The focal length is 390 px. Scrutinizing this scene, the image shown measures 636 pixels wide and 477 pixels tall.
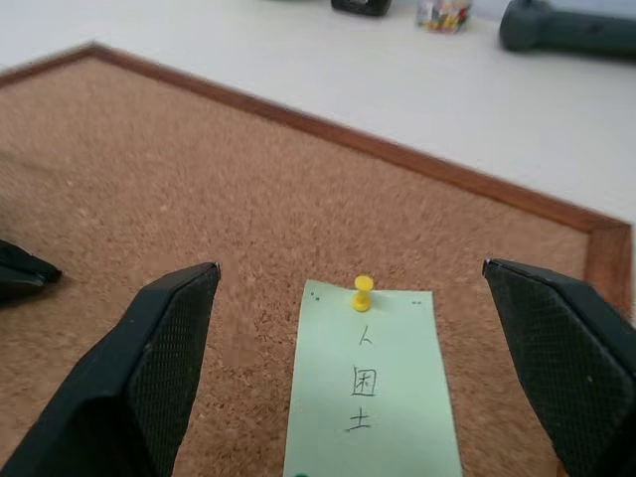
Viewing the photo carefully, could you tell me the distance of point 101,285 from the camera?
15.0 cm

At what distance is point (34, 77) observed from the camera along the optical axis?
0.276 meters

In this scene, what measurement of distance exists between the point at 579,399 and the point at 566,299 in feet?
0.057

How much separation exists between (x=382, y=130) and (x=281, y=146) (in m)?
0.077

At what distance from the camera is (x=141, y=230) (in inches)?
6.79

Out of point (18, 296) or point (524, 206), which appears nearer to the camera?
point (18, 296)

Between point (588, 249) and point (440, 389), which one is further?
point (588, 249)

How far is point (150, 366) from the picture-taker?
0.063 m

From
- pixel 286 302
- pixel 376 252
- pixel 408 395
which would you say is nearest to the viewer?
pixel 408 395

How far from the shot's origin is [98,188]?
19.1 centimetres

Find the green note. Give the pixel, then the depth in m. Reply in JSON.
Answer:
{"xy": [373, 397], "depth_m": 0.124}

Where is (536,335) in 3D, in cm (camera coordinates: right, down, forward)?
(4.6, 2.0, 8.0)

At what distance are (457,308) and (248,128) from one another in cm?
16.0

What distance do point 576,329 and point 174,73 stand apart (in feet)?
0.972

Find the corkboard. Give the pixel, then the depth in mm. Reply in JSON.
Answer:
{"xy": [179, 199], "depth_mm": 188}

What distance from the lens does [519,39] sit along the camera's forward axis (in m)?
0.377

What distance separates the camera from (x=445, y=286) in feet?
0.519

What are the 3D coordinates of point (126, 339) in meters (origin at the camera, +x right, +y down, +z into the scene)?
(-0.031, 0.017, 0.065)

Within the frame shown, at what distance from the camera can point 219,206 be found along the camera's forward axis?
0.186 meters
